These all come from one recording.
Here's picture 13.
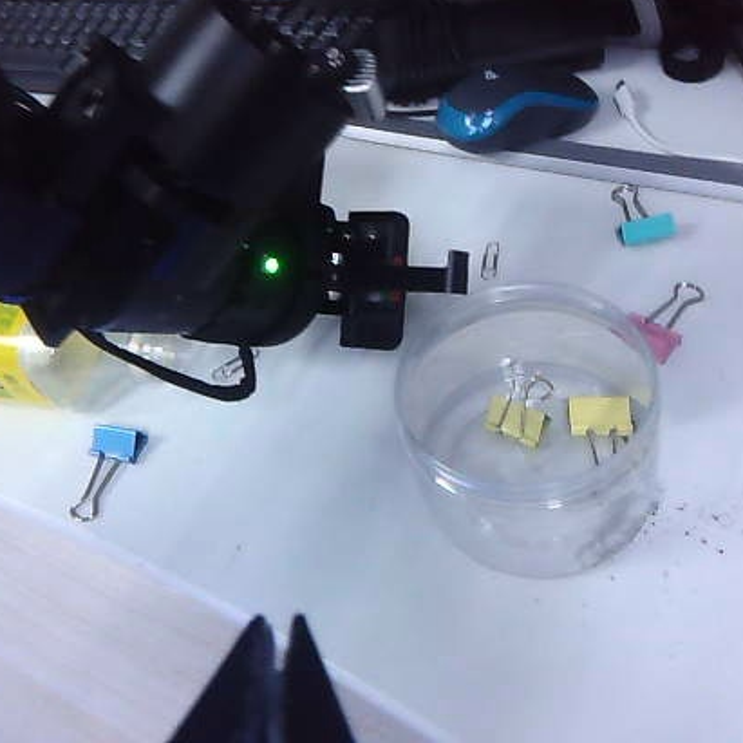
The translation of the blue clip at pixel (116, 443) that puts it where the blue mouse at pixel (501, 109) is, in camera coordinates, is 20.1 cm to the right, 18.0 cm up and 5.9 cm forward.
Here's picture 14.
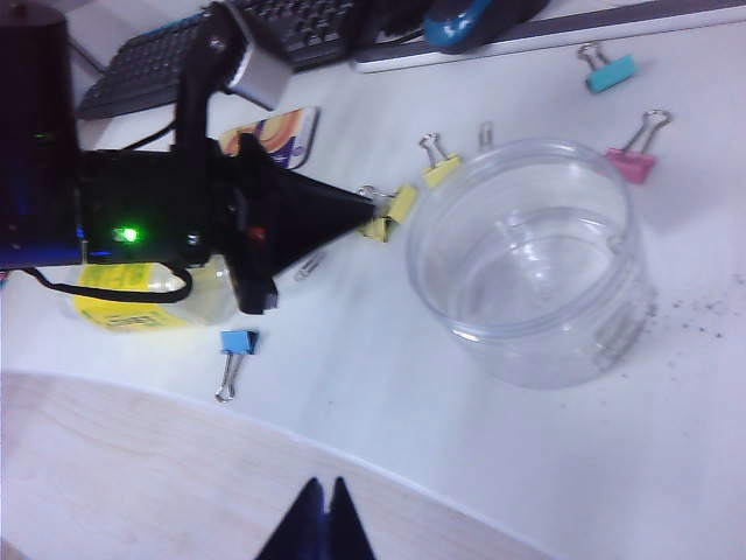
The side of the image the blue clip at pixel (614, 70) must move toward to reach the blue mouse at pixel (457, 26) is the left.
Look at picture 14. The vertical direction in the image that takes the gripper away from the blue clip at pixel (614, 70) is down.
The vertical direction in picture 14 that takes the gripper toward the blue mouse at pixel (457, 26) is up.
